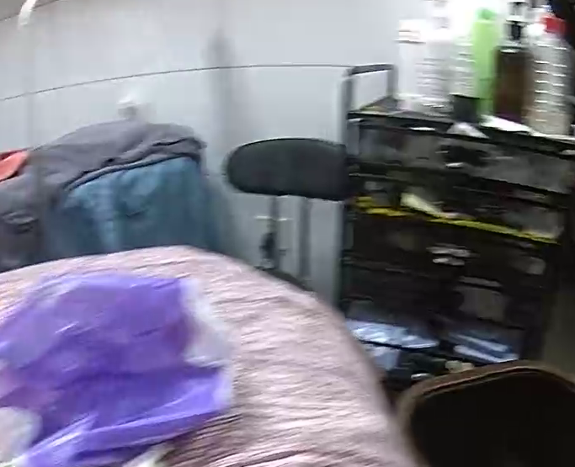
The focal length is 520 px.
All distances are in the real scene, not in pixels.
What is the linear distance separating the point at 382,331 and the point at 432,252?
0.159 metres

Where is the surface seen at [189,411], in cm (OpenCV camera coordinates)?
(-5.1, 9.1, 25.2)

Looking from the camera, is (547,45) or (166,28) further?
(166,28)

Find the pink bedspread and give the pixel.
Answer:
(265, 413)

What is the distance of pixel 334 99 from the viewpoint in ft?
4.020

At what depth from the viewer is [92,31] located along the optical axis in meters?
1.403

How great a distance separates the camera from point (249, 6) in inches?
48.01

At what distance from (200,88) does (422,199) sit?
2.654 feet

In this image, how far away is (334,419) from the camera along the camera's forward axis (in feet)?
0.903

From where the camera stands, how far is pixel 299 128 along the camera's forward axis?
1.280 meters

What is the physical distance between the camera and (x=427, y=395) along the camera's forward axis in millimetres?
380

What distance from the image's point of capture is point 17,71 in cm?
155.1

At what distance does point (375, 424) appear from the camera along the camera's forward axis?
0.924 ft

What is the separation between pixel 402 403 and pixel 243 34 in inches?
43.69

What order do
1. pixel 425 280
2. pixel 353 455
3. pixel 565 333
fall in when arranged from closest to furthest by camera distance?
1. pixel 353 455
2. pixel 425 280
3. pixel 565 333

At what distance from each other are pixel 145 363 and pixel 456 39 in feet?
2.352

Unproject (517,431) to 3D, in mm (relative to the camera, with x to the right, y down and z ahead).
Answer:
(216, 171, 420)

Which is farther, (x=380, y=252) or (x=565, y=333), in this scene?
(x=565, y=333)
